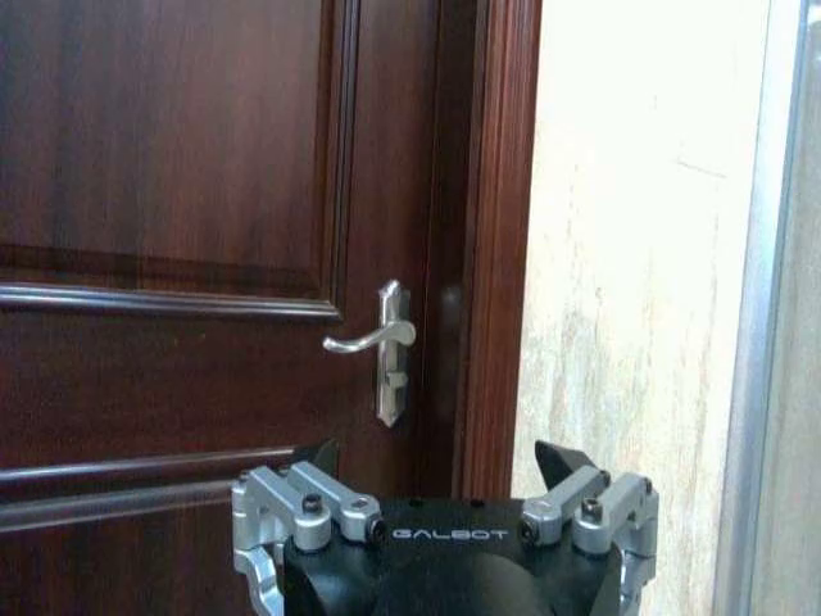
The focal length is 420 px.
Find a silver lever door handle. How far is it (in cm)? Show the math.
Pixel: (400, 333)
Edge pixels: (322, 343), (415, 331)
Size in the image = sqrt((415 - 322)**2 + (343 - 331)**2) = 94 px
True size ~ 11.7 cm
Distance = focal length * true size / size in the image = 420 * 11.7 / 94 = 52.3 cm
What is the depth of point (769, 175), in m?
0.71
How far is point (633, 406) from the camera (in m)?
0.63
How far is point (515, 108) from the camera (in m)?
0.50
